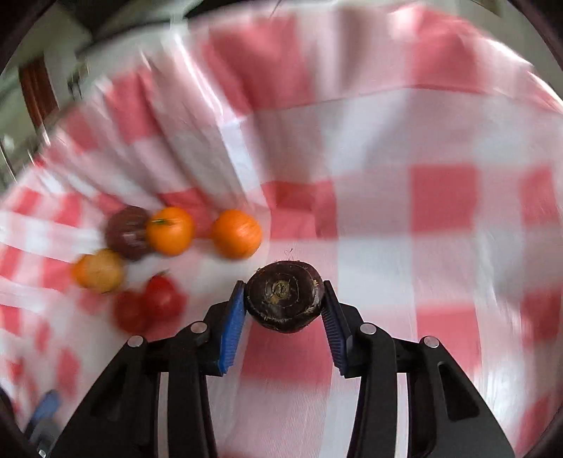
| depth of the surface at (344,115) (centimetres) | 10.5 |
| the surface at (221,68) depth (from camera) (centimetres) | 9.4 |
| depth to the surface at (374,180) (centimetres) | 13.7 |
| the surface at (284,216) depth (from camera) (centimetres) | 17.7 |
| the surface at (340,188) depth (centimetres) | 14.9 |
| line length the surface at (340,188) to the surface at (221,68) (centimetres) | 11.2 |
